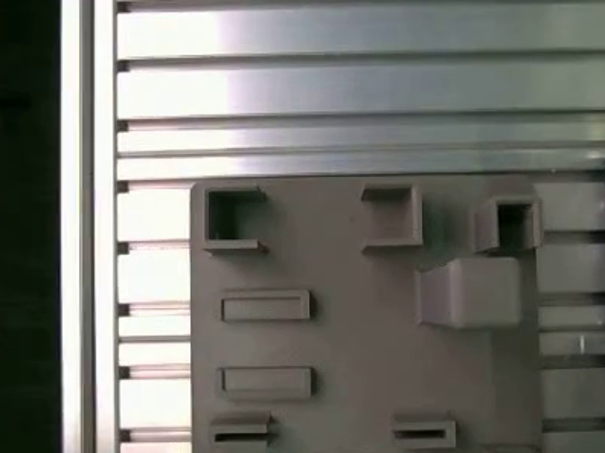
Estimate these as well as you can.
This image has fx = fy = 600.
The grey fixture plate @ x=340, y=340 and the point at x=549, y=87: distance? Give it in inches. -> 8
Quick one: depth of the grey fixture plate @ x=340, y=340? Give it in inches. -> 15
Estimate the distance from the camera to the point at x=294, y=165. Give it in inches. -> 15
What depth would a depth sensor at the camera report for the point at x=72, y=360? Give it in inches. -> 15
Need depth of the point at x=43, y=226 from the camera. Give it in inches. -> 49
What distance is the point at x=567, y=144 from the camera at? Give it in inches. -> 15
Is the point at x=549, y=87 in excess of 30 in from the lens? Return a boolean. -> false
